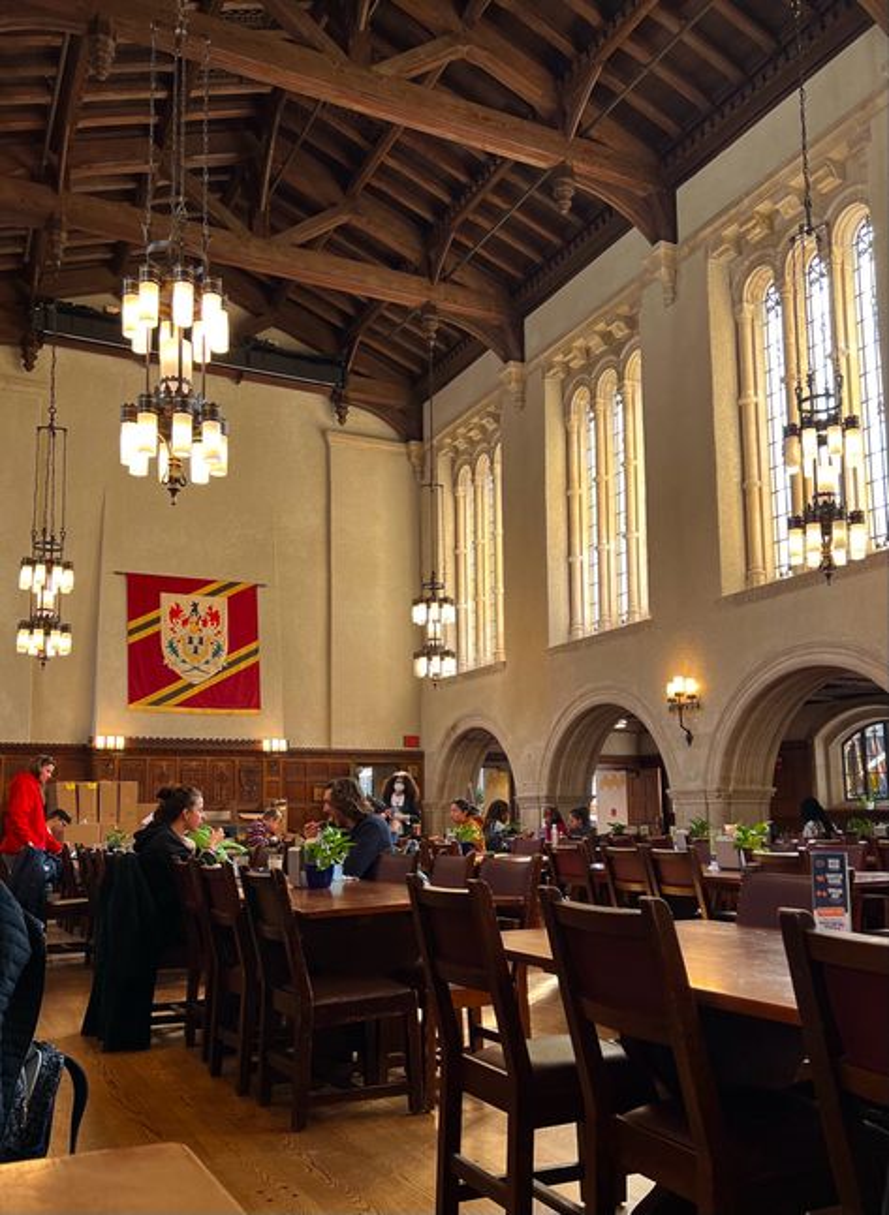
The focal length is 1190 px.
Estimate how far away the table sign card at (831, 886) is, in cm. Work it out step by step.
Edges: (829, 849), (832, 930)
Physical size ≈ 19.9 cm
Size in the image = sqrt((832 - 829)^2 + (930 - 849)^2) = 81 px
Distance from the camera = focal length * physical size / size in the image = 1190 * 19.9 / 81 = 292.4 cm
